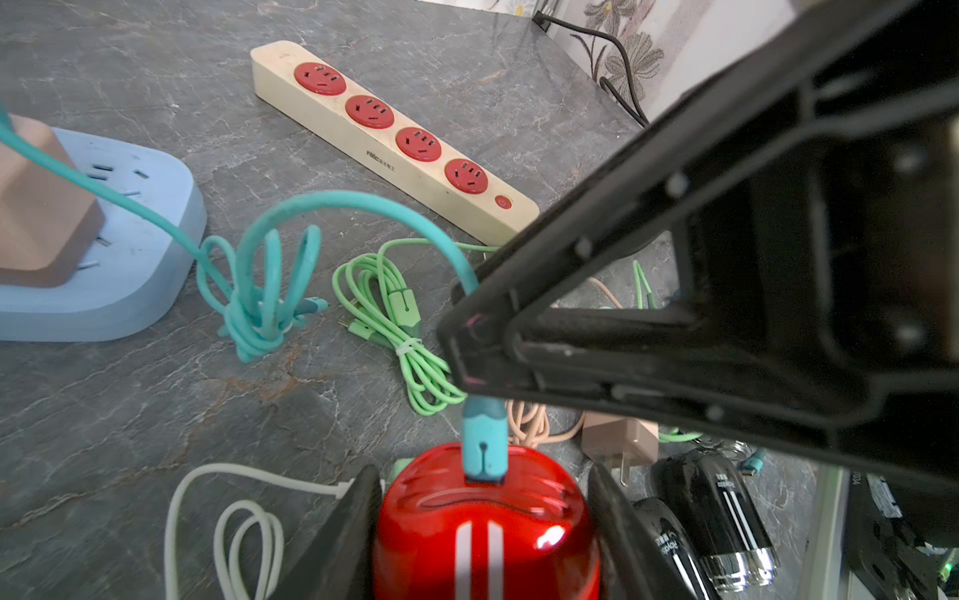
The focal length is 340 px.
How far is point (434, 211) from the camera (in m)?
0.28
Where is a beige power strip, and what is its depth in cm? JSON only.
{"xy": [311, 92], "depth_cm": 25.3}
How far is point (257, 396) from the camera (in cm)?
16.5
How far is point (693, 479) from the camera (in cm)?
21.0
